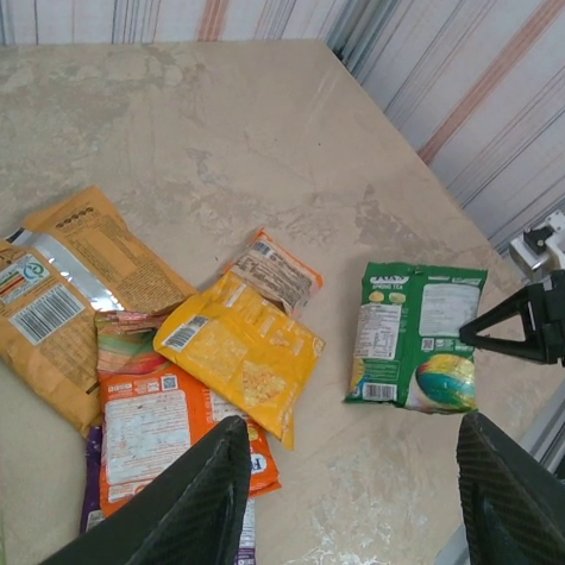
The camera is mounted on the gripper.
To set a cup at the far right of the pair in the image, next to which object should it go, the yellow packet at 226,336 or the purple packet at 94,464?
the yellow packet

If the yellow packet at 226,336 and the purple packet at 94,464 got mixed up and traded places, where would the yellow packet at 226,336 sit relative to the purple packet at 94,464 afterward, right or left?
left

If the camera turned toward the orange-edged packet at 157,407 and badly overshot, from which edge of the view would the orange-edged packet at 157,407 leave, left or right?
right

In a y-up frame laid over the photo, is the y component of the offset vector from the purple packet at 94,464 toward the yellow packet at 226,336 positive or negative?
positive

